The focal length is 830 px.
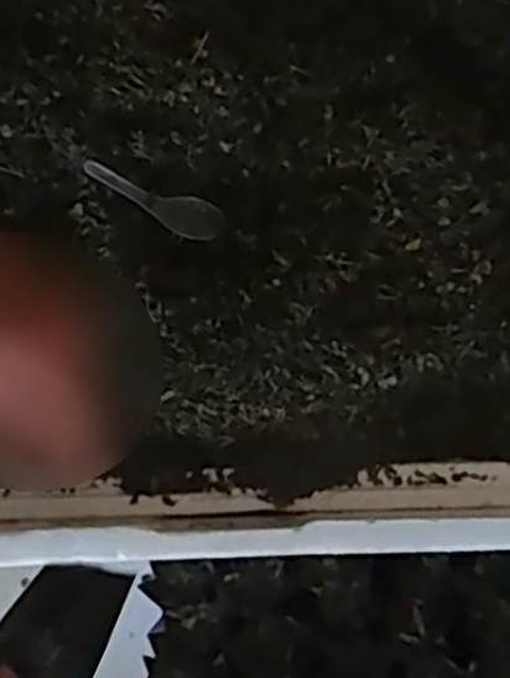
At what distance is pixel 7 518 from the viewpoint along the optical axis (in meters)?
0.616

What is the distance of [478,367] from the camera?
64.0 cm

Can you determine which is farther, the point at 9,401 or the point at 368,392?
the point at 368,392

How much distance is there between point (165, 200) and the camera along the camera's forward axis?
2.098 ft

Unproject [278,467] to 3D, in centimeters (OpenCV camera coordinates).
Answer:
(1.7, 9.3, 62.6)

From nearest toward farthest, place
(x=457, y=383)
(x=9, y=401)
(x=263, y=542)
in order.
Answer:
(x=9, y=401)
(x=263, y=542)
(x=457, y=383)

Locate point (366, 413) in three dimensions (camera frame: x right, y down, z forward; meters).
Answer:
(0.083, 0.054, 0.629)

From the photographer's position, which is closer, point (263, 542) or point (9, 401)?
point (9, 401)

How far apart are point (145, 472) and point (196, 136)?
25.9 cm

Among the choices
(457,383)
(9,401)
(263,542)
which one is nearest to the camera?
(9,401)

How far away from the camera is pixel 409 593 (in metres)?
0.602

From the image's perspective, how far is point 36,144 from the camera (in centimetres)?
64.0

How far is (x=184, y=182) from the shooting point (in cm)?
65.6

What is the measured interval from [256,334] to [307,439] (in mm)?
90

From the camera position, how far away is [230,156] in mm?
648

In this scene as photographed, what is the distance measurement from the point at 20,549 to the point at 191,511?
4.69 inches

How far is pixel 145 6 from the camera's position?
631 mm

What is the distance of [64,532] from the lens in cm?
58.0

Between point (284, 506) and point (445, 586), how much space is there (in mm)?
123

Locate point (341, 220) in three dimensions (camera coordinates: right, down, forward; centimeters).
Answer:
(6.4, -8.9, 61.5)

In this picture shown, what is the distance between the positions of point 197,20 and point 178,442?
326mm

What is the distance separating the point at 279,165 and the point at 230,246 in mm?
73

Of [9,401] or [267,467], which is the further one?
[267,467]
